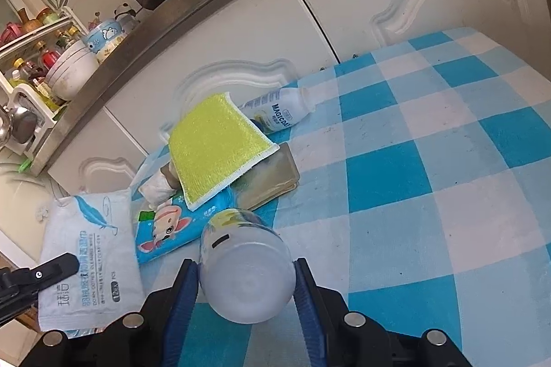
longest extent of the flat brownish pouch (cm) ... 5.7
depth of the white plastic bottle (cm) ... 10.2
direct distance the flat brownish pouch at [276, 178]–the white plastic bottle at [242, 259] (cm) ... 12.7
lens-to-flat brownish pouch distance (cm) ... 22.1
